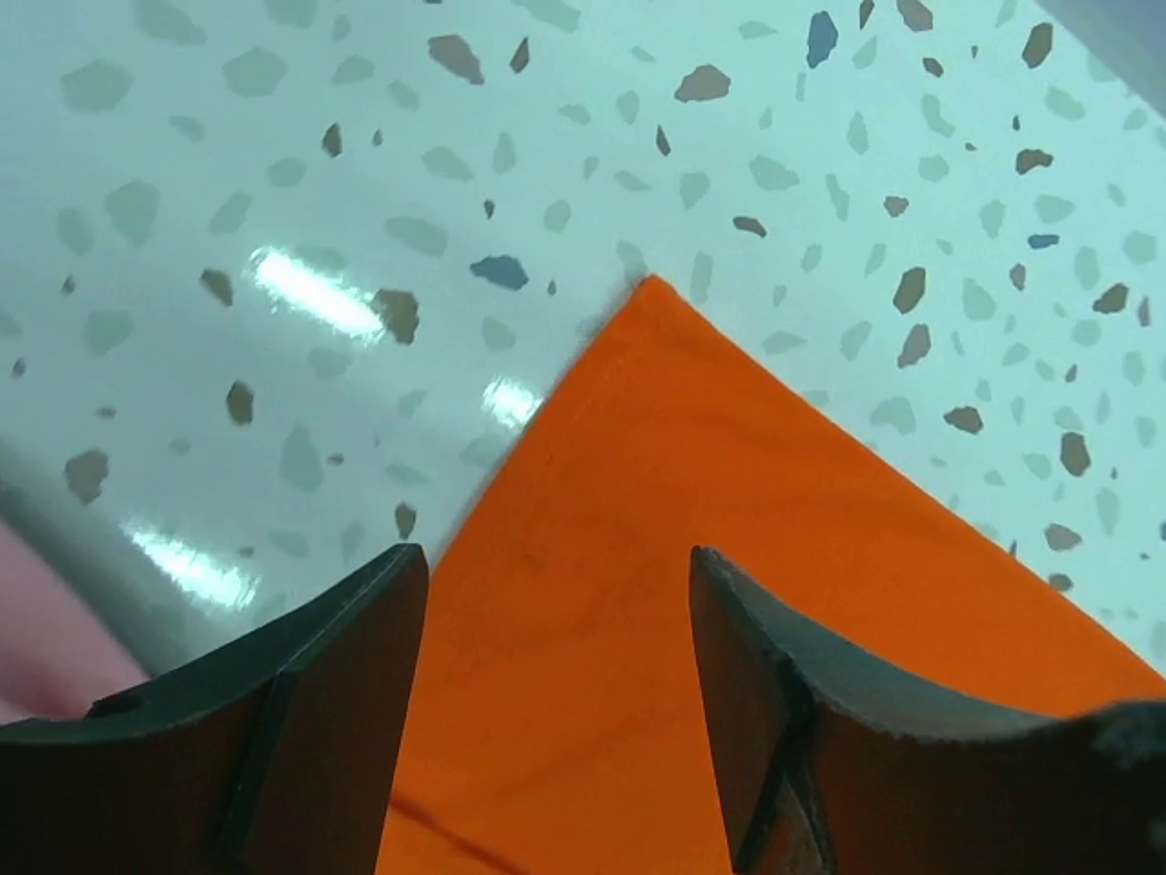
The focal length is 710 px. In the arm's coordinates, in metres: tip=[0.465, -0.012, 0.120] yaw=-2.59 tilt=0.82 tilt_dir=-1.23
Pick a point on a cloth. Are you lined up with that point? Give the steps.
Cloth: at (556, 746)
Going straight down, the gripper lands at: (500, 497)
Error right in the image ~ 0.020 m
Error up in the image ~ -0.093 m
Image right, in the arm's axes = (cos(yaw), sin(yaw)) = (cos(-2.59), sin(-2.59)) = (-0.852, -0.524)
Image up, in the arm's axes = (-sin(yaw), cos(yaw)) = (0.524, -0.852)
Move = error right * image right + error up * image up = 0.020 * (-0.852, -0.524) + (-0.093) * (0.524, -0.852) = (-0.066, 0.069) m
Target = tip + move = (0.465, -0.012) + (-0.066, 0.069) = (0.399, 0.057) m
Distance to move = sqrt((-0.066)**2 + 0.069**2) = 0.095 m
Lined up (within 0.02 m)? 0.095 >= 0.02, so no
